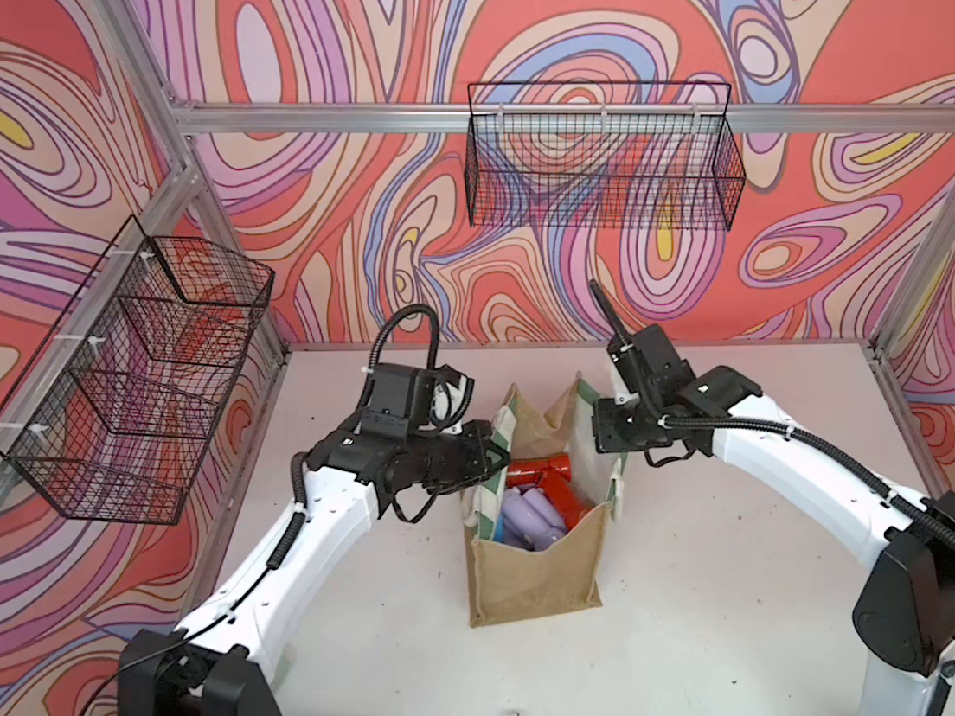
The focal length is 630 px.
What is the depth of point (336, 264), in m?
1.124
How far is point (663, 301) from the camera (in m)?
1.191
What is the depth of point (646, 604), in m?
0.912
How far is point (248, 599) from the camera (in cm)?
45.4
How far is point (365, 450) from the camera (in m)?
0.580
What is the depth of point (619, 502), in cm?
79.2
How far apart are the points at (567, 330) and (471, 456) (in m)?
0.582
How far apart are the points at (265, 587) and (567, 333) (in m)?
0.873
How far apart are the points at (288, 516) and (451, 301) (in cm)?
73.0
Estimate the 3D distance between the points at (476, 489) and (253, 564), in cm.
31.0
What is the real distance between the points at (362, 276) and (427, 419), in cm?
57.8
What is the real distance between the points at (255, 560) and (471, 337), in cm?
82.0
